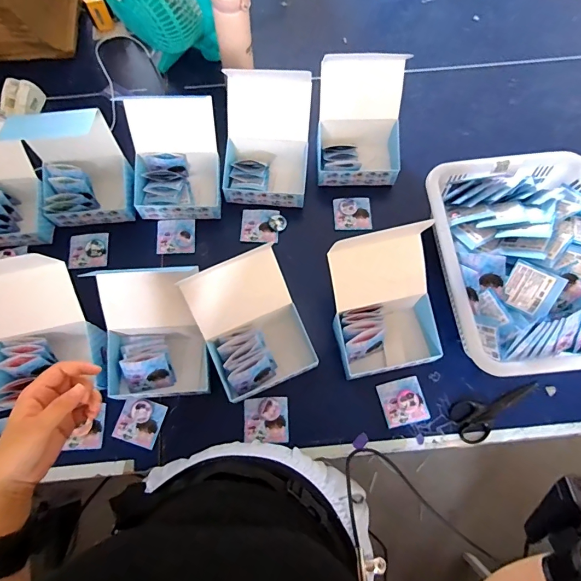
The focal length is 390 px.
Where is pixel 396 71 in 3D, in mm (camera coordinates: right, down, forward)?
(185, -381, 679)

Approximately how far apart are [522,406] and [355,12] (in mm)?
902

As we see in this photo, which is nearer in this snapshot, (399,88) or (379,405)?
(379,405)

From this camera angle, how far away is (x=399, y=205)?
0.788m

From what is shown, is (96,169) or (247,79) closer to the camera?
(247,79)

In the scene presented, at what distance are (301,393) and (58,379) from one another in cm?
35.5

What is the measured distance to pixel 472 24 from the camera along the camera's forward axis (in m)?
0.899

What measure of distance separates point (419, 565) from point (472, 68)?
138.5 cm

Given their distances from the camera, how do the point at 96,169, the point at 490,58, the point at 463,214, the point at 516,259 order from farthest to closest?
1. the point at 490,58
2. the point at 96,169
3. the point at 463,214
4. the point at 516,259

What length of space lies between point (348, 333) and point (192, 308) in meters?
0.241

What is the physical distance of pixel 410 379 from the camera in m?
0.633

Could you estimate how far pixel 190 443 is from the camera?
0.611m

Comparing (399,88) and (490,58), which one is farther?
(490,58)

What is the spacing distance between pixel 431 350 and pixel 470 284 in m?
0.119

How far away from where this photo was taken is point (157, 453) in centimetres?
60.2

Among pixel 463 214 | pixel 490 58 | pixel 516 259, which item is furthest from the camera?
pixel 490 58

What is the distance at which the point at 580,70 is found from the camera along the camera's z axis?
2.874ft

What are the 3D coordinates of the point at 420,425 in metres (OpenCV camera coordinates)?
(0.205, 0.214, 0.615)

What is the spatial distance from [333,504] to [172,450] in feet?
0.905

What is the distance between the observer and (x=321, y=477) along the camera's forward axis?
1.608 feet

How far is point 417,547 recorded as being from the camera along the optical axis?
1.230 m

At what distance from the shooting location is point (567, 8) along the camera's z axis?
92.2cm

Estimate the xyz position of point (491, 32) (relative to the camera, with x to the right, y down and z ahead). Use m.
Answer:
(0.460, -0.592, 0.899)
